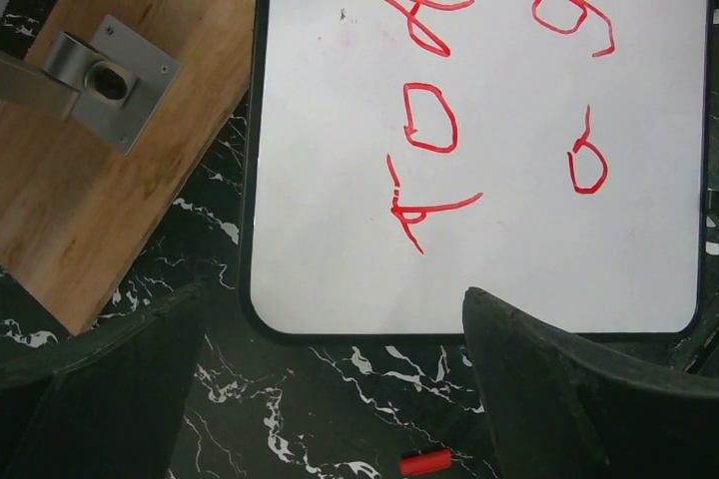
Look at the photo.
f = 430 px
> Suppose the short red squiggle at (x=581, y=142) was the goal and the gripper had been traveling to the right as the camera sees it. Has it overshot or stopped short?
stopped short
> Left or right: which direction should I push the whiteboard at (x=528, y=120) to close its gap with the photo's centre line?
left
